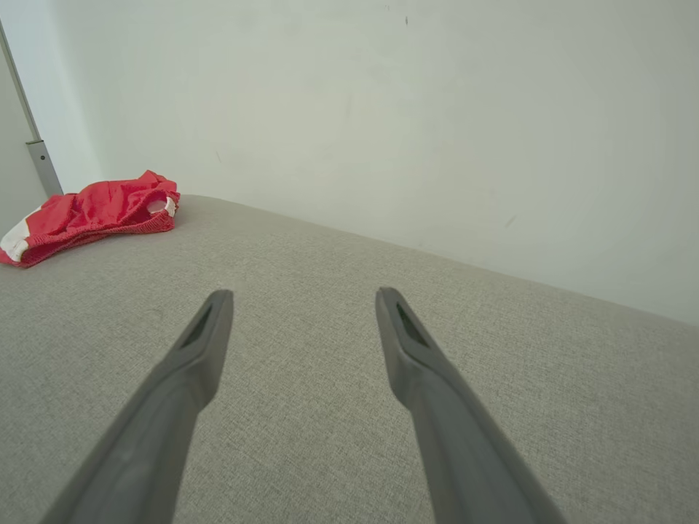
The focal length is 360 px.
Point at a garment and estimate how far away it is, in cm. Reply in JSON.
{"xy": [89, 215], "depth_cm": 45.9}
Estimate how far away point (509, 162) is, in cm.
47.0
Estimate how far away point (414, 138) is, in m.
0.525
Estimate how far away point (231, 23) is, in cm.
61.1
